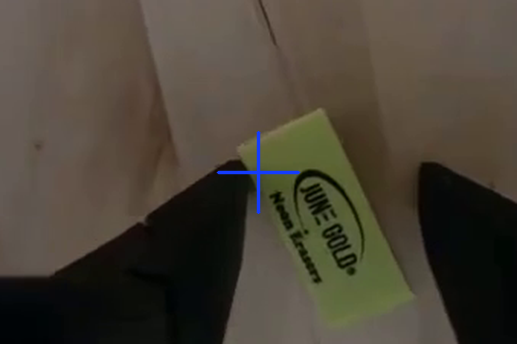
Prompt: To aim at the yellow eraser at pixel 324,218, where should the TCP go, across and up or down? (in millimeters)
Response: Left: 4mm, down: 4mm

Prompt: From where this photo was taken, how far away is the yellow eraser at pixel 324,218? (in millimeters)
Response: 106mm

